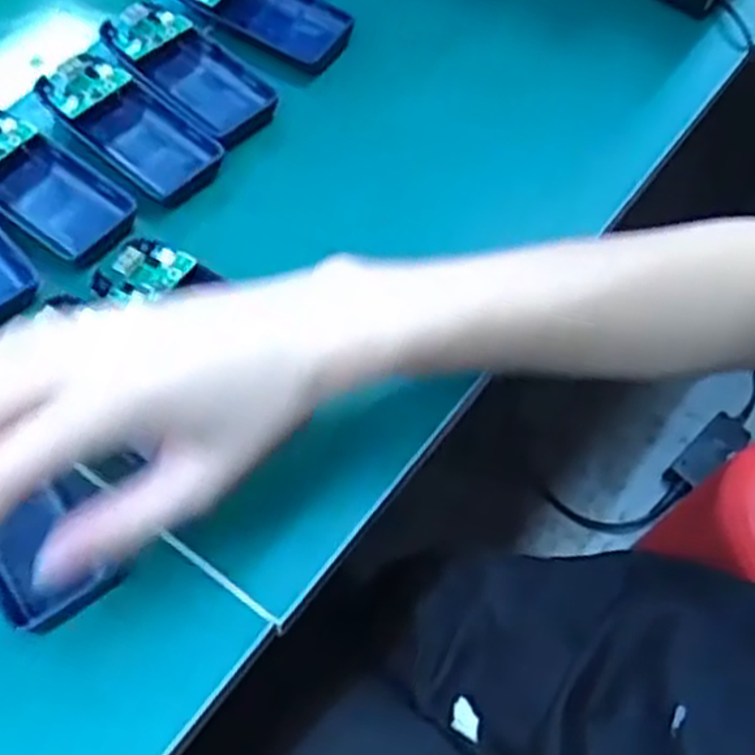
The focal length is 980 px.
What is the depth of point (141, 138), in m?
0.485
